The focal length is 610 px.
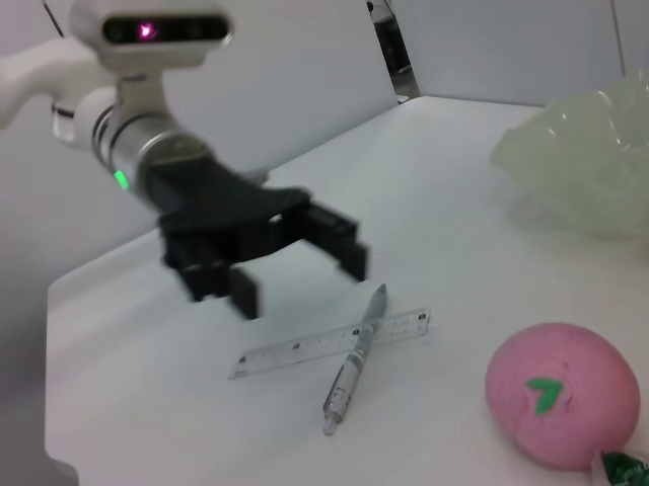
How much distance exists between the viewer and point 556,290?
41.4 cm

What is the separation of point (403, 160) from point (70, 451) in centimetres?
46.7

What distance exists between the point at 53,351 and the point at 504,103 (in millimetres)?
590

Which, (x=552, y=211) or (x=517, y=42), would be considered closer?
(x=552, y=211)

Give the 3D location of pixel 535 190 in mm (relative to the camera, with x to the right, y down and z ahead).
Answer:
(147, -39, 443)

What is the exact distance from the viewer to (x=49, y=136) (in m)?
0.769

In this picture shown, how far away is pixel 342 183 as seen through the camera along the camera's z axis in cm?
73.9

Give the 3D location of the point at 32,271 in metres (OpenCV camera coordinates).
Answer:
(-0.385, 0.035, 0.801)

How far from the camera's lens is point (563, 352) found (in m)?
0.277

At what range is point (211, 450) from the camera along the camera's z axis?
398mm

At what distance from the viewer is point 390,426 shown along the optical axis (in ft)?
1.174

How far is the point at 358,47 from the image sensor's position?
35.36 inches

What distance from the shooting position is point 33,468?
874mm

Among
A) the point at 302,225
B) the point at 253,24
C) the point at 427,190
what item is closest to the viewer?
the point at 302,225

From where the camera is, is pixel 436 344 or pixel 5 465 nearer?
pixel 436 344

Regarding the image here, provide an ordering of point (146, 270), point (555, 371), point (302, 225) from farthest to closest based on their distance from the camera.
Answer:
point (146, 270) → point (302, 225) → point (555, 371)

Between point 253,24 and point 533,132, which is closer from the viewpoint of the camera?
point 533,132

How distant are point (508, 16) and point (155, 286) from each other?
489 mm

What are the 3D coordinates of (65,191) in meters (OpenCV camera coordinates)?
(-0.341, -0.068, 0.794)

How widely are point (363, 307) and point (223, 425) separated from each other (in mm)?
138

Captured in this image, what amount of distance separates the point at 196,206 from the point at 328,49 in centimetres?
59.4

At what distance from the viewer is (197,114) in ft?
2.729

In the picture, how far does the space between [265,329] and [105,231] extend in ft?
1.371
